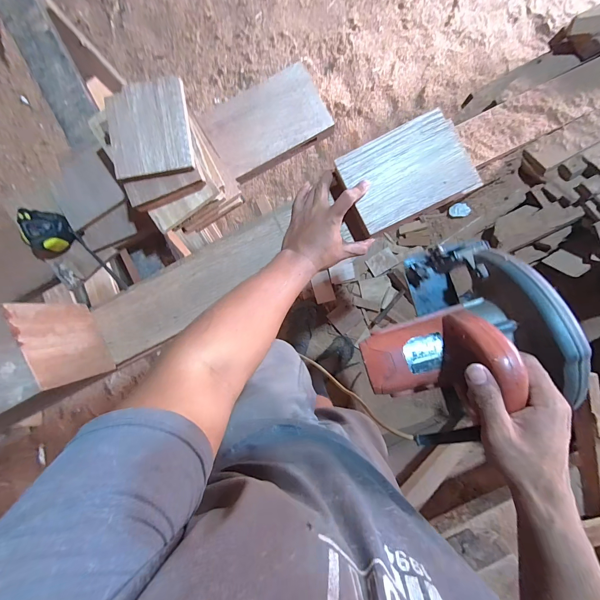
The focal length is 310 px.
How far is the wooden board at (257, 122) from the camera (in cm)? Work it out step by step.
Opposite edges: (215, 151), (319, 94)
Physical size ≈ 21.1 cm
Size in pixels = sqrt((319 - 215)^2 + (151 - 94)^2) = 119 px
Depth = focal length * physical size / size in pixels = 310 * 21.1 / 119 = 55.0 cm
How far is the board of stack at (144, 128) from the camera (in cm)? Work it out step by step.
Opposite edges: (140, 82), (155, 175)
Physical size ≈ 13.0 cm
Size in pixels = sqrt((155 - 140)^2 + (175 - 82)^2) = 94 px
Depth = focal length * physical size / size in pixels = 310 * 13.0 / 94 = 42.9 cm
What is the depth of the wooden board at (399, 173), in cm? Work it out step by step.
Opposite edges: (345, 221), (470, 157)
Physical size ≈ 22.3 cm
Size in pixels = sqrt((470 - 345)^2 + (221 - 157)^2) = 140 px
Depth = focal length * physical size / size in pixels = 310 * 22.3 / 140 = 49.4 cm
